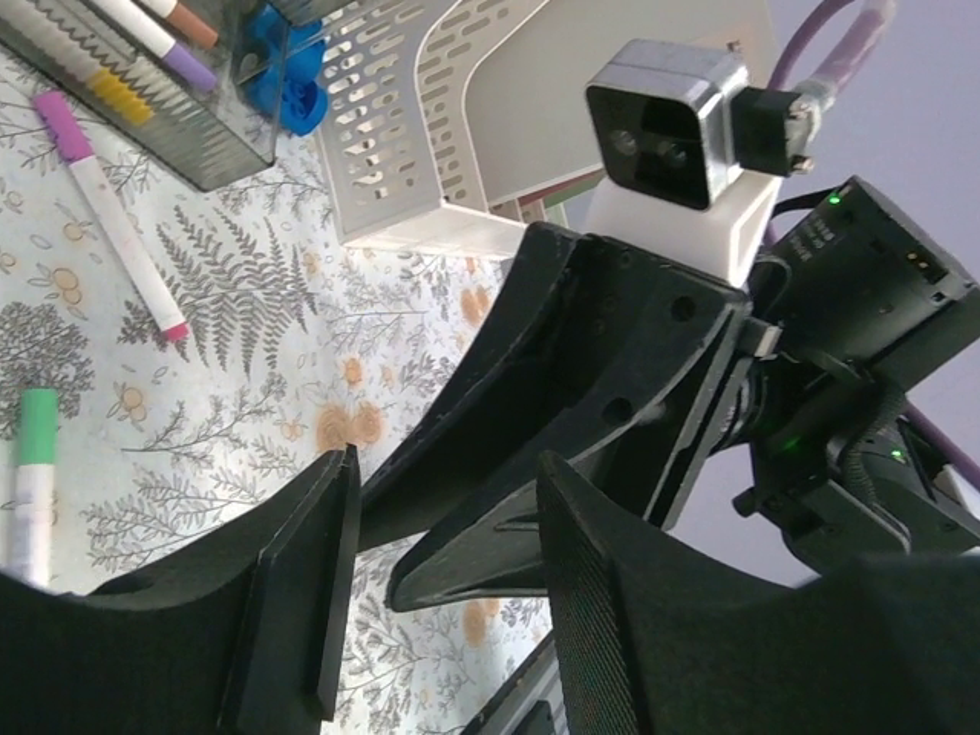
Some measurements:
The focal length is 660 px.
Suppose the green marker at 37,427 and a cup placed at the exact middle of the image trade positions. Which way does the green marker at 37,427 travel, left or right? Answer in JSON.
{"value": "right"}
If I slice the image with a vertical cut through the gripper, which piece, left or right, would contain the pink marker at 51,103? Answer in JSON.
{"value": "left"}
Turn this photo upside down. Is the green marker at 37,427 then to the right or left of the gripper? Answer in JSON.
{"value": "right"}
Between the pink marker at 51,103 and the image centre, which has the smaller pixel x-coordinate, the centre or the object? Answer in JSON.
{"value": "the object"}
